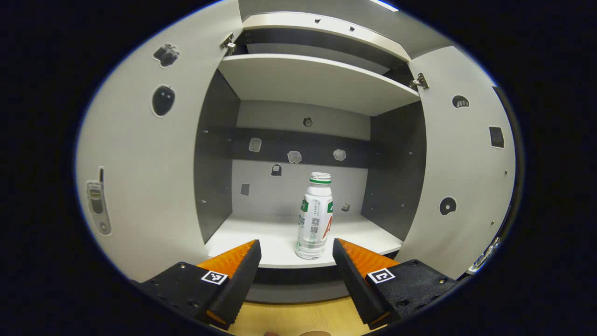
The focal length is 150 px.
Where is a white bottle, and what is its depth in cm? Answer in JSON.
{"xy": [315, 216], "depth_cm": 25.4}
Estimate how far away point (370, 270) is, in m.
0.072
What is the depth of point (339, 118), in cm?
51.8
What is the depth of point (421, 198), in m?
0.258
